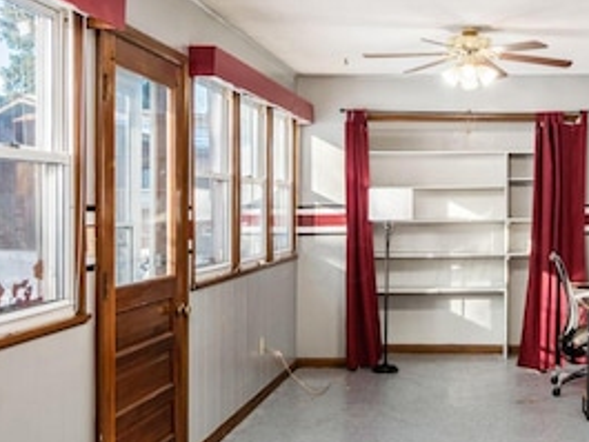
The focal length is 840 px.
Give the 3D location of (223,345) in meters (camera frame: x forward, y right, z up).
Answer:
(5.05, -0.41, -0.74)

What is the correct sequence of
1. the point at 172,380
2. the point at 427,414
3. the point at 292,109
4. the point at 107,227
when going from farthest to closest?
the point at 292,109, the point at 427,414, the point at 172,380, the point at 107,227

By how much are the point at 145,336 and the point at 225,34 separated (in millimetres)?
2142

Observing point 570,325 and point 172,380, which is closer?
point 172,380

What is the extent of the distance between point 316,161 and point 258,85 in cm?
193

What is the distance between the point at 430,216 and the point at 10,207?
4903 mm

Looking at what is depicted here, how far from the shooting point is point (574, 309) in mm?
5941

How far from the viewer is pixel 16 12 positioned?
118 inches

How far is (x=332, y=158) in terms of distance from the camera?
7277mm

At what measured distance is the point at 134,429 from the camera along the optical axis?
12.2 feet

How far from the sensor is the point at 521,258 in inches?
282

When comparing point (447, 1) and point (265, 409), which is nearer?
point (447, 1)

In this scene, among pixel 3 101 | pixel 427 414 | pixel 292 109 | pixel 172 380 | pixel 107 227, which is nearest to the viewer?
pixel 3 101

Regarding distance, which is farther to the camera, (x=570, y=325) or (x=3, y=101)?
(x=570, y=325)

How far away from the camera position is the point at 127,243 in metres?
3.79

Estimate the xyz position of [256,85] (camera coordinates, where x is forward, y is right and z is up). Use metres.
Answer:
(5.38, -0.22, 0.84)

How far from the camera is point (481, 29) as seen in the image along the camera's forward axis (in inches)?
201

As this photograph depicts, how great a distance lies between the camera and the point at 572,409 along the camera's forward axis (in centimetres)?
540

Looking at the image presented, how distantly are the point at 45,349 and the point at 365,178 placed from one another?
14.6 ft

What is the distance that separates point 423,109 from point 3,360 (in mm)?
5068

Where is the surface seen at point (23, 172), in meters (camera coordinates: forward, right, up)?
(3.01, -0.91, 0.16)

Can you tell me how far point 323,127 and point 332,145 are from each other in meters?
0.17

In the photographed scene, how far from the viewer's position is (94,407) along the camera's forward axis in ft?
11.0
